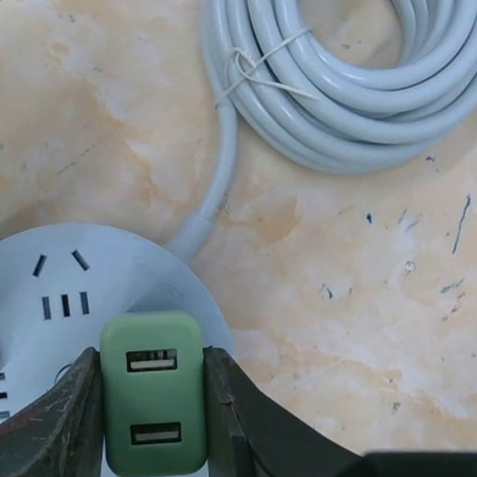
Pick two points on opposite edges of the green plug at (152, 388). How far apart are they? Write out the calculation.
Actual span ≈ 4.0 cm
Edges: (150, 312), (155, 476)
Span in pixels = √((155 − 150)² + (476 − 312)²) = 164 px
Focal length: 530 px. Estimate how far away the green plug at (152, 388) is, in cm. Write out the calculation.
Distance = focal length × actual span / span in pixels = 530 × 4.0 / 164 = 12.9 cm
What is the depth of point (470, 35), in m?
0.189
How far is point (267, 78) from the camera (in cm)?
19.2
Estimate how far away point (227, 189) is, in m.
0.207
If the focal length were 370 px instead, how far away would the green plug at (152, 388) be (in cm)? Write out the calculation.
Distance = focal length × actual span / span in pixels = 370 × 4.0 / 164 = 9.0 cm
